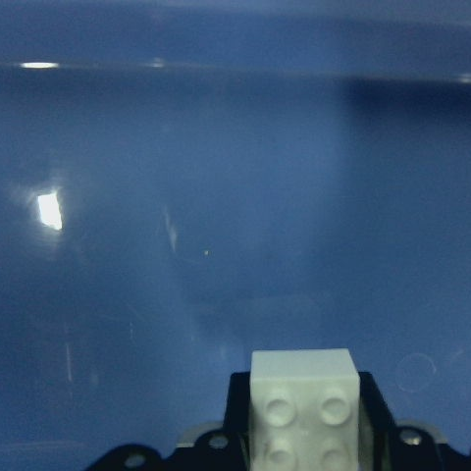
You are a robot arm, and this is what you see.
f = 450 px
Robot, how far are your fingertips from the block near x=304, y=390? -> Roughly 1 in.
